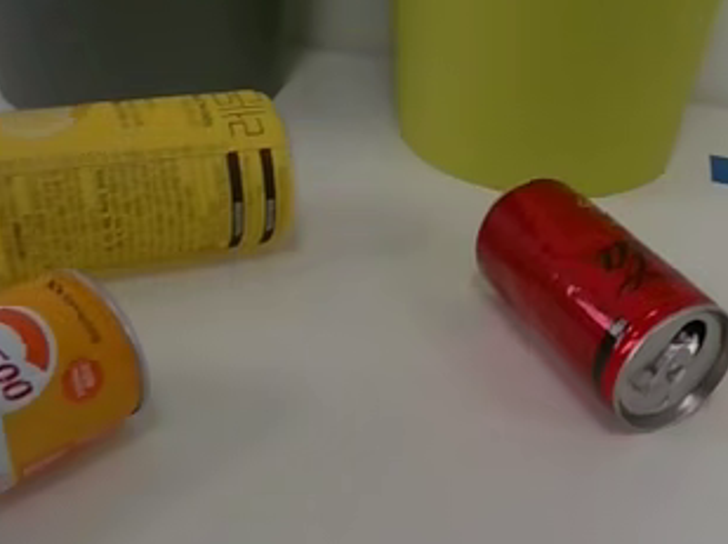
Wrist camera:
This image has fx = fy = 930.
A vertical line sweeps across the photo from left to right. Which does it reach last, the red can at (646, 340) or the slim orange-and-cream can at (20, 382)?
the red can
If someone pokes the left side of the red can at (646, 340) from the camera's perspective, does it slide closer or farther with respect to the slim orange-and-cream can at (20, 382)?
farther
